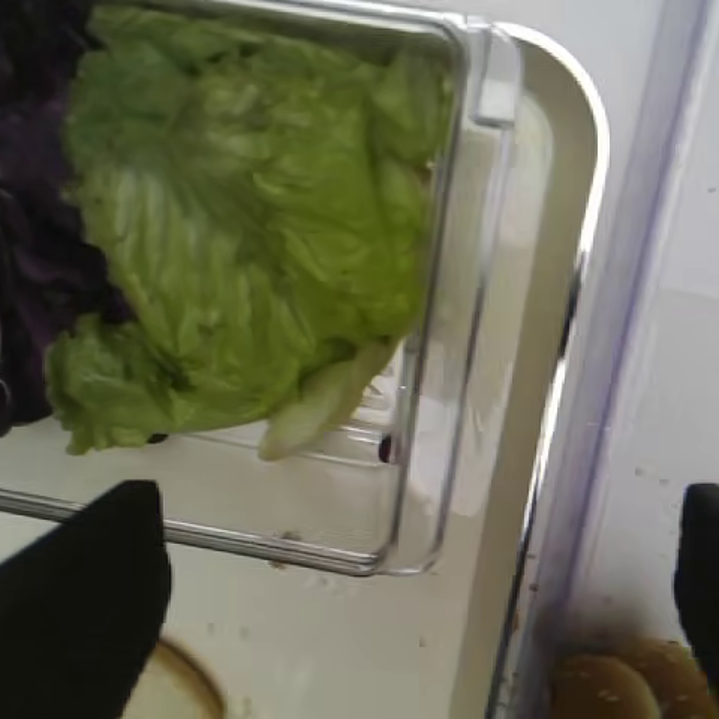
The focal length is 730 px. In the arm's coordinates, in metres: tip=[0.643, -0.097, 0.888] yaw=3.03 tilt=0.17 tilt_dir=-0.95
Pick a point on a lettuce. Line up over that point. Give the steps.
Lettuce: pixel (238, 253)
Spot straight below the gripper: (461, 357)
Offset right in the image ≈ -0.058 m
Offset up in the image ≈ 0.034 m
Image right, in the arm's axes = (cos(yaw), sin(yaw)) = (cos(3.03), sin(3.03)) = (-0.994, 0.111)
Image up, in the arm's axes = (-sin(yaw), cos(yaw)) = (-0.111, -0.994)
Move = offset right · image right + offset up · image up = -0.058 · (-0.994, 0.111) + 0.034 · (-0.111, -0.994) = (0.054, -0.040) m
Goal = tip + move = (0.643, -0.097) + (0.054, -0.040) = (0.697, -0.137) m
Distance to move = √(0.054² + (-0.040)²) = 0.067 m
Lined up before the move (within 0.02 m)? 0.067 ≥ 0.02, so no
